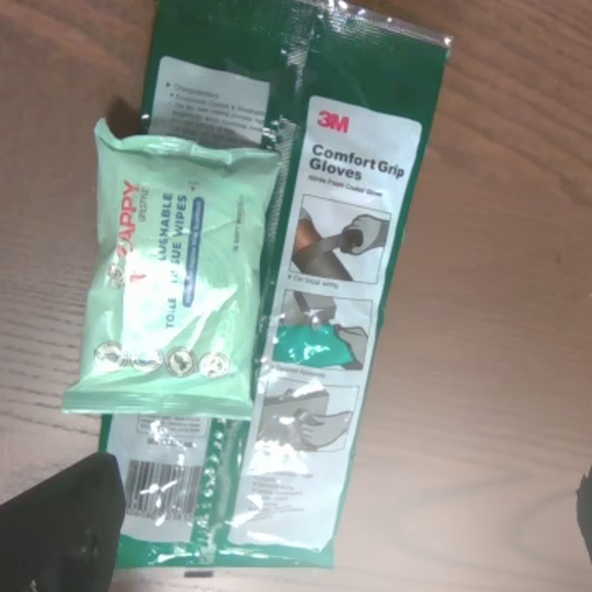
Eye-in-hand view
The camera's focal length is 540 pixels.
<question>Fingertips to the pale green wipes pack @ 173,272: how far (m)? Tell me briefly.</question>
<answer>From the end effector fingertips to the pale green wipes pack @ 173,272 it is 0.161 metres.</answer>
